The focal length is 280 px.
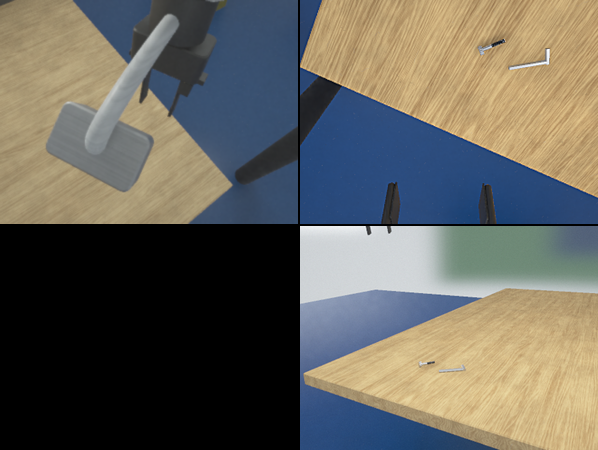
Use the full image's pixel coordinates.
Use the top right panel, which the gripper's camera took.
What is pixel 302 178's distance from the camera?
132.8 centimetres

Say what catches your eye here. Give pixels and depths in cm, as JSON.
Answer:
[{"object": "hex key", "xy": [533, 64], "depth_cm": 41.6}, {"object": "bolt", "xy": [489, 46], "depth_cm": 39.5}]

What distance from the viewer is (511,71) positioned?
0.426 metres

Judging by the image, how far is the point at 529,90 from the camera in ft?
1.455

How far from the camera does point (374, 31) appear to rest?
1.254 feet

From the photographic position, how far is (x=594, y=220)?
5.283 feet

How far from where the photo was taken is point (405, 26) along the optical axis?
0.383 meters

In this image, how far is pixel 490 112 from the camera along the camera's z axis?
45.7 centimetres

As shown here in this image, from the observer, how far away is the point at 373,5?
366mm
